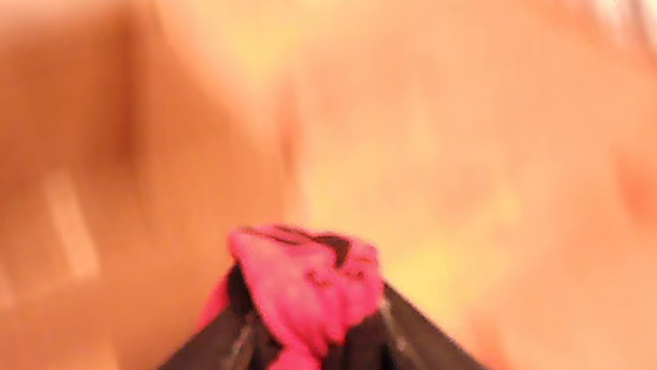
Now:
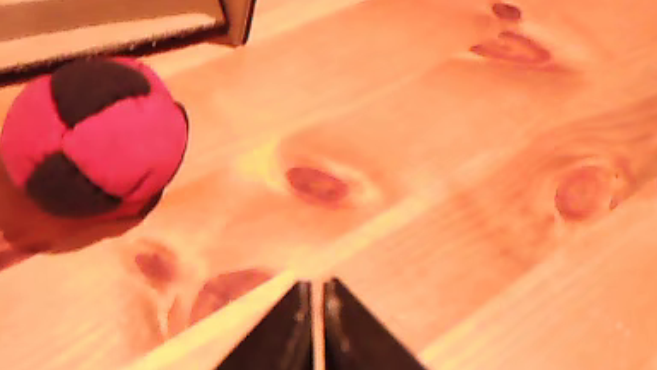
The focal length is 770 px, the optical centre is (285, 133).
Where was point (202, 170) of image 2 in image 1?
out of view
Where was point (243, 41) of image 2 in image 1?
out of view
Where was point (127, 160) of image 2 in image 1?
out of view
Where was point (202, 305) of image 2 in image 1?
out of view
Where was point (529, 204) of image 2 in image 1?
out of view
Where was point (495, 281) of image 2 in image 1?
out of view
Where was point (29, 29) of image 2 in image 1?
out of view
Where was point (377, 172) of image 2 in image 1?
out of view
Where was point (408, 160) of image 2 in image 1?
out of view
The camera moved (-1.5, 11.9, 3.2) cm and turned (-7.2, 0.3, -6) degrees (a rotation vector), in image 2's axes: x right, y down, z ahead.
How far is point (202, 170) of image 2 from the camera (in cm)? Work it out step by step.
Same point in image 1: out of view, so can't triangulate
Depth by eye ~ 28.1 cm
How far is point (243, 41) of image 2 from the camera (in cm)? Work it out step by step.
Same point in image 1: out of view, so can't triangulate
Depth by eye ~ 32.3 cm
